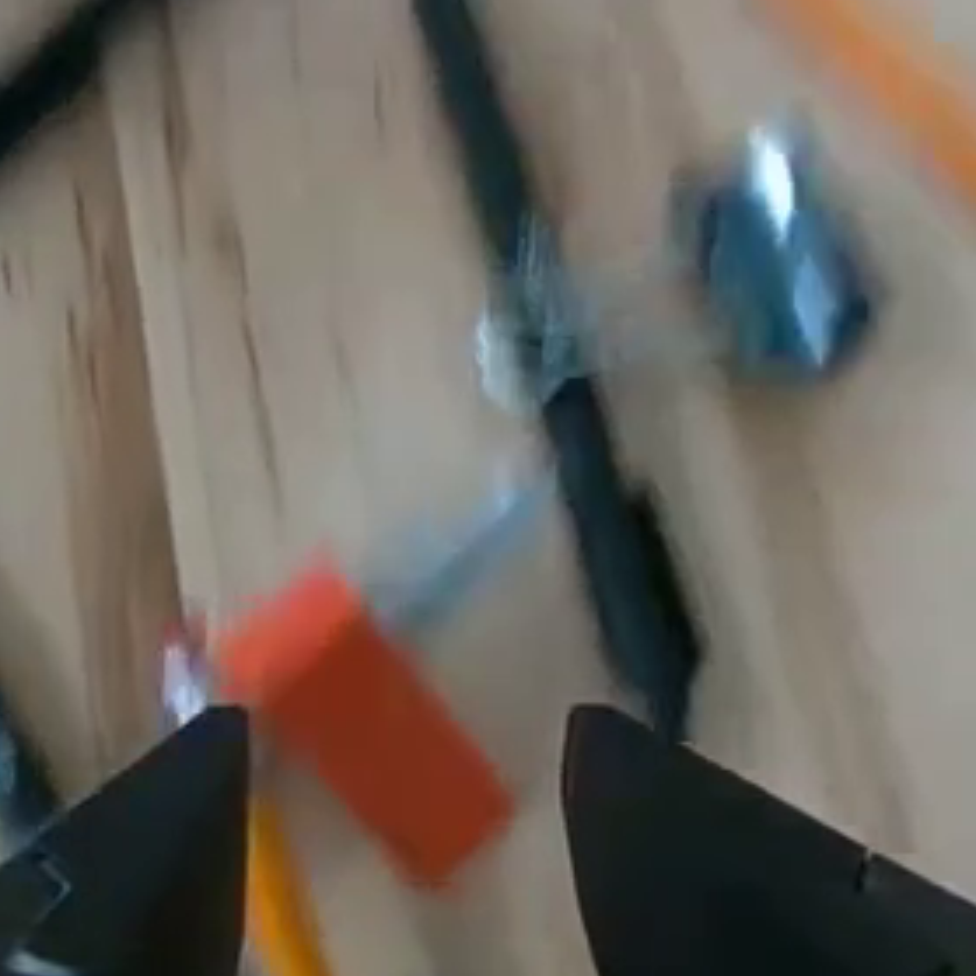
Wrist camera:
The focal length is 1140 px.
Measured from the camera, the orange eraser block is 0.144 m away.
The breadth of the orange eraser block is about 0.019 m.
